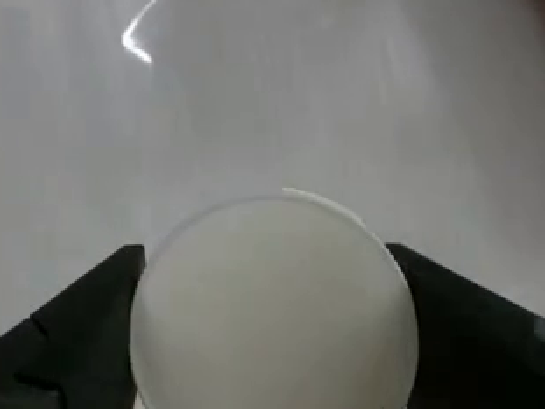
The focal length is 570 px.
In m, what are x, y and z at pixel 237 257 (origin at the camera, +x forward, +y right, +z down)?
(0.092, -0.006, 0.008)

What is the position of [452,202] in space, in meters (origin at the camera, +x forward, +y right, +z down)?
(0.294, 0.089, -0.001)

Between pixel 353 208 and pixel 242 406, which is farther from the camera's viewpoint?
pixel 353 208

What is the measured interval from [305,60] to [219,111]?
56 mm

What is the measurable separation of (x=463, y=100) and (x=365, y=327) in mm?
245

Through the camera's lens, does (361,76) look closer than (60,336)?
No

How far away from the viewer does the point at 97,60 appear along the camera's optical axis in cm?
32.8

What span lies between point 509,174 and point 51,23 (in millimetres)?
274

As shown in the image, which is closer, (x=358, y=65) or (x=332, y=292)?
(x=332, y=292)

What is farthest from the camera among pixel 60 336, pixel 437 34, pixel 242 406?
pixel 437 34

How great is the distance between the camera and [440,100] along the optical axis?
12.21 inches

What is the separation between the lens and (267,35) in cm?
32.7

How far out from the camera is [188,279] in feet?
0.298

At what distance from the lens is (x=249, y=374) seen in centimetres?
9.1

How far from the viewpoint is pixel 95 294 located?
0.082 meters

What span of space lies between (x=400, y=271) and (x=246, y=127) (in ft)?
0.743

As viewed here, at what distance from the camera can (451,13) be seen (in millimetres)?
325

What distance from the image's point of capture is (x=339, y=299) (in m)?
0.093

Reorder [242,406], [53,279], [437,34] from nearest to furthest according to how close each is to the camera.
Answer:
1. [242,406]
2. [53,279]
3. [437,34]

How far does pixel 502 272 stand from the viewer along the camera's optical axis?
282mm

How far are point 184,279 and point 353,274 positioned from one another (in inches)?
1.06

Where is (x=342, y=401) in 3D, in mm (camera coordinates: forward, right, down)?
(91, 11, 30)

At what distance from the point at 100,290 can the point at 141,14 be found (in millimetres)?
287
